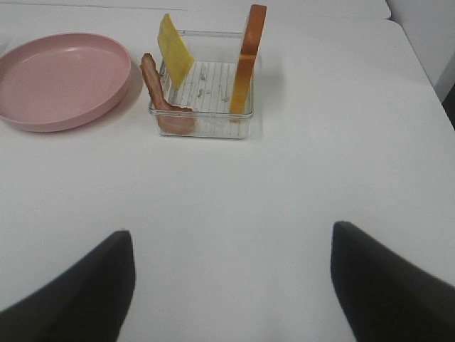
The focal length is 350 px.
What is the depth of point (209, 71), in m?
0.571
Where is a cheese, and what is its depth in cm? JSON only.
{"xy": [175, 58], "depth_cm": 53.3}
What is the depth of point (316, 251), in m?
0.374
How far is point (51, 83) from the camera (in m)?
0.538
